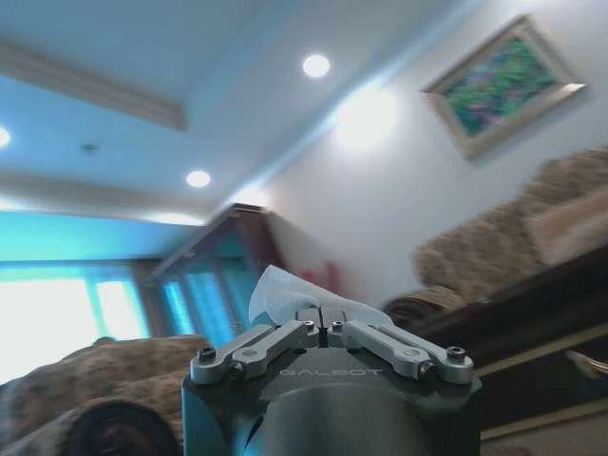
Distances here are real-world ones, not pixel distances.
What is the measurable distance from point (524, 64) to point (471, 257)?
136.7 cm

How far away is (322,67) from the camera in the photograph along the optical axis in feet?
9.60

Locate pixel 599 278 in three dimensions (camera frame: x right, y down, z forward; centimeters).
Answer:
(42.4, 6.8, 51.9)

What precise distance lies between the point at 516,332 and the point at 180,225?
3639 millimetres

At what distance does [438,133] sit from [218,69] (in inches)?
66.28

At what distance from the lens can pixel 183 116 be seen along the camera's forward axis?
115.44 inches

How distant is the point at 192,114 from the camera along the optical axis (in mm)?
2886

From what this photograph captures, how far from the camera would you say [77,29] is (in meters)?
2.06

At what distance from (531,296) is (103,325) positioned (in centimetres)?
404.8

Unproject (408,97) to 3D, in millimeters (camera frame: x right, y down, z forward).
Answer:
(869, -1059, 2938)

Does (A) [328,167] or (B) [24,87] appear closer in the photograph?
(B) [24,87]

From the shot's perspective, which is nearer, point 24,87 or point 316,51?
point 24,87

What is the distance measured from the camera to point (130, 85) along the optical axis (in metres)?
2.52

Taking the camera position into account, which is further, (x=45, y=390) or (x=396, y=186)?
(x=396, y=186)

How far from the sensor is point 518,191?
2457 millimetres

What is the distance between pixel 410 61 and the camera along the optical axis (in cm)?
294.6

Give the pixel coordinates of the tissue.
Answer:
(286, 297)

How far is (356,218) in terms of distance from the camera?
3.14 meters
